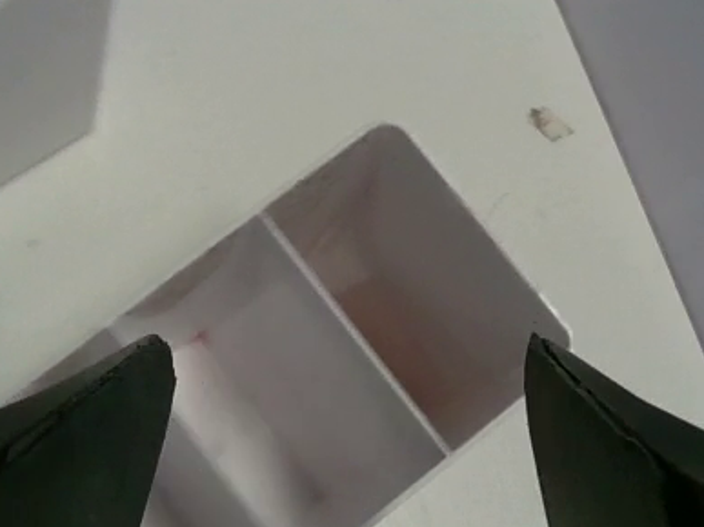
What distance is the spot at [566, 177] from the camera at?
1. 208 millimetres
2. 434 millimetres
2
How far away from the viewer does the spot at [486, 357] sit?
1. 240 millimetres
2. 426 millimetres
1
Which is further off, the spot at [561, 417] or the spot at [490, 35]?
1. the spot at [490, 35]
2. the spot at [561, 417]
1
